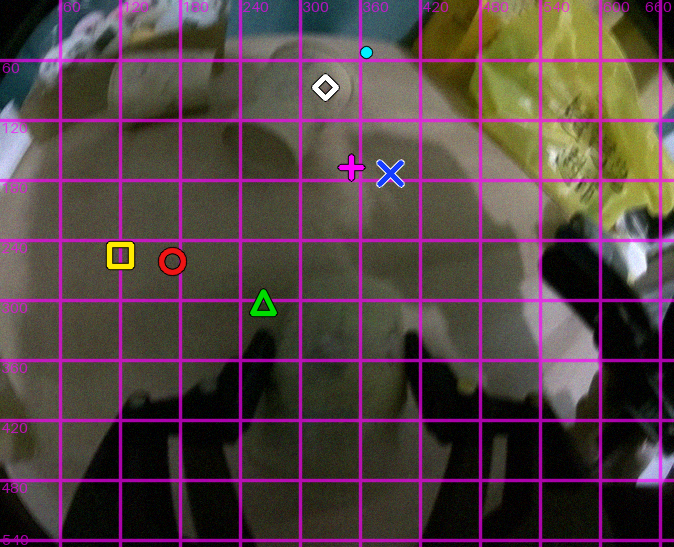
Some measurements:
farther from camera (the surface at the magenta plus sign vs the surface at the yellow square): the surface at the magenta plus sign
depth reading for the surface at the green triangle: 14.0 cm
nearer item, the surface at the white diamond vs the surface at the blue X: the surface at the white diamond
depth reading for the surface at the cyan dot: 24.5 cm
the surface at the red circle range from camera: 13.3 cm
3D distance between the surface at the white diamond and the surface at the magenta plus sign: 6.4 cm
